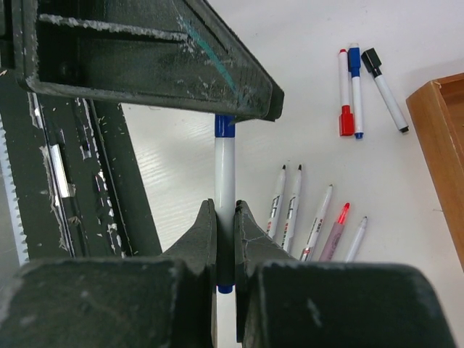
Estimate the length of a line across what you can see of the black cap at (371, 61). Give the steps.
Physical span ≈ 3.2 cm
Edges: (366, 50), (378, 75)
Span in pixels = √((378 − 366)² + (75 − 50)²) = 28 px
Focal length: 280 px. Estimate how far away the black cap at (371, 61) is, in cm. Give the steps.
Depth = focal length × physical span ÷ span in pixels = 280 × 3.2 ÷ 28 = 32.0 cm
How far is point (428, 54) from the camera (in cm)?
32.8
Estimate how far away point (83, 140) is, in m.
0.354
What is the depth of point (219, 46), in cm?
9.4
